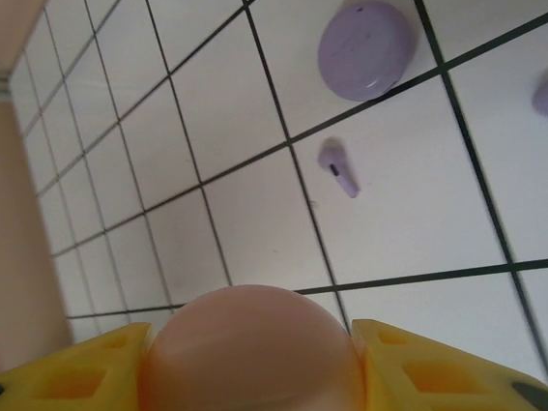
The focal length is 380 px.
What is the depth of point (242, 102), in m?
0.28
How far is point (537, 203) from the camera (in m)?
0.17
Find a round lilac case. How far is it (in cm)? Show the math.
Position in the image: (365, 50)
Edge pixels: (333, 18), (396, 81)
Span in the image = sqrt((396 - 333)^2 + (81 - 18)^2) = 89 px
True span ≈ 4.7 cm
Distance from the camera = focal length * true span / span in the image = 380 * 4.7 / 89 = 20.1 cm
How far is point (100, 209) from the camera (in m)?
0.46
